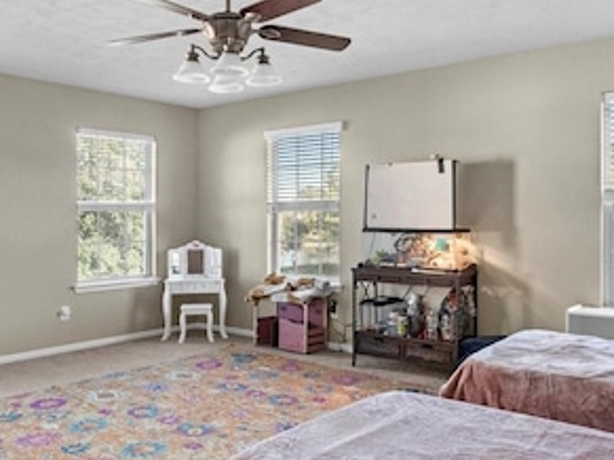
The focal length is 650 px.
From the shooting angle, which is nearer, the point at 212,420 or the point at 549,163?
the point at 212,420

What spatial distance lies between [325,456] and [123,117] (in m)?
5.35

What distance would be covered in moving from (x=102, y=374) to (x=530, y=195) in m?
3.74

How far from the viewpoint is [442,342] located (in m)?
5.24

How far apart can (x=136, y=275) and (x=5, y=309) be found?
148 cm

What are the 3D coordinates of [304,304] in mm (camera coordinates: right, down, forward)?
(-24, 706, 6184)

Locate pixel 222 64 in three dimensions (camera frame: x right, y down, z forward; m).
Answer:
(-0.42, -0.82, 3.21)

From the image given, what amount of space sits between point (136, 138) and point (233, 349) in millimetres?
2439

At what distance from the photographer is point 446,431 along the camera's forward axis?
2.34 meters

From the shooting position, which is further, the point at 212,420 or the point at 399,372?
the point at 399,372

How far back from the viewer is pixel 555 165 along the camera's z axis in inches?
198

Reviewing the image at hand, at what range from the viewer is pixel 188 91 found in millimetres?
6538

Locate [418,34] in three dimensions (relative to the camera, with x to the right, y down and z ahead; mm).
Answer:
(794, -1392, 4626)

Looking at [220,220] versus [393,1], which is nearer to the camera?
[393,1]

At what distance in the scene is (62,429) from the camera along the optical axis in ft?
13.2

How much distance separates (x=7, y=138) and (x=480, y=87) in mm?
4142

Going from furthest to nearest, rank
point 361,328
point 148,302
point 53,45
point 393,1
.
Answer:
point 148,302, point 361,328, point 53,45, point 393,1

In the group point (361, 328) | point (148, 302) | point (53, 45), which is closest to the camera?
point (53, 45)

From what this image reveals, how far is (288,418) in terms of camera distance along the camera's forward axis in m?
4.27

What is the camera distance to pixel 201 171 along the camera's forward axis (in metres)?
7.52

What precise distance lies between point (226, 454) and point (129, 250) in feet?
12.3

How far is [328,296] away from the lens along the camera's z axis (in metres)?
6.37

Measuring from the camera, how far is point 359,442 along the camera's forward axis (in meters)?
2.24
